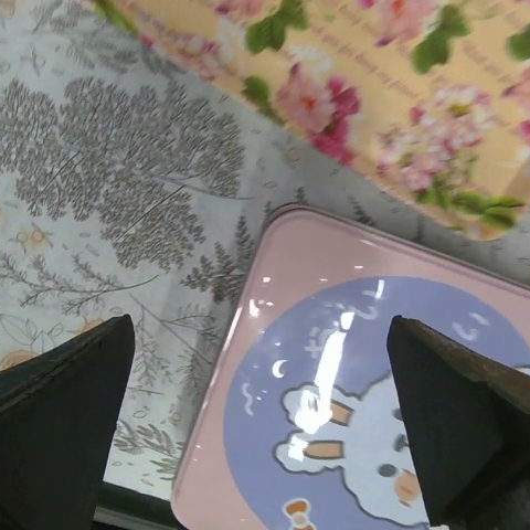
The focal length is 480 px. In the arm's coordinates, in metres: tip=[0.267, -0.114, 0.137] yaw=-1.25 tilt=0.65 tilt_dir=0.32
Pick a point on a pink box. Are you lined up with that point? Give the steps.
Pink box: at (296, 464)
Where the gripper would land if it went straight down: (262, 276)
Gap right in the picture ≈ 0.018 m
Gap up in the picture ≈ -0.099 m
Picture right, in the arm's axes = (cos(yaw), sin(yaw)) = (cos(-1.25), sin(-1.25)) = (0.315, -0.949)
Picture up, in the arm's axes = (-sin(yaw), cos(yaw)) = (0.949, 0.315)
Move = gap right * picture right + gap up * picture up = 0.018 * (0.315, -0.949) + (-0.099) * (0.949, 0.315) = (-0.088, -0.048) m
Goal = tip + move = (0.267, -0.114) + (-0.088, -0.048) = (0.179, -0.162) m
Distance to move = sqrt((-0.088)^2 + (-0.048)^2) = 0.100 m
Lined up (within 0.02 m)? 0.100 >= 0.02, so no
